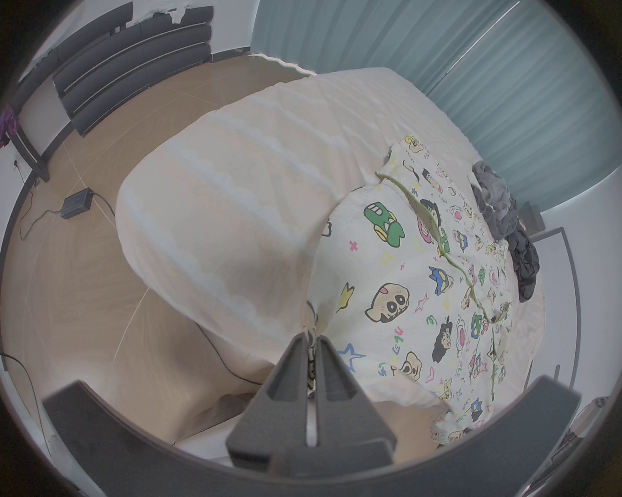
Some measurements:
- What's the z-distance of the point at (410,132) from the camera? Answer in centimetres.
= 33.5
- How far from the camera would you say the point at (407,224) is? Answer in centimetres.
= 16.6
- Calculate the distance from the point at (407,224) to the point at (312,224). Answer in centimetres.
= 10.4
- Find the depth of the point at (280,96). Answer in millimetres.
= 223
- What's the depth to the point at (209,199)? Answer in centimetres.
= 13.8
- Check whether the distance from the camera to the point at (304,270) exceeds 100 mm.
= yes
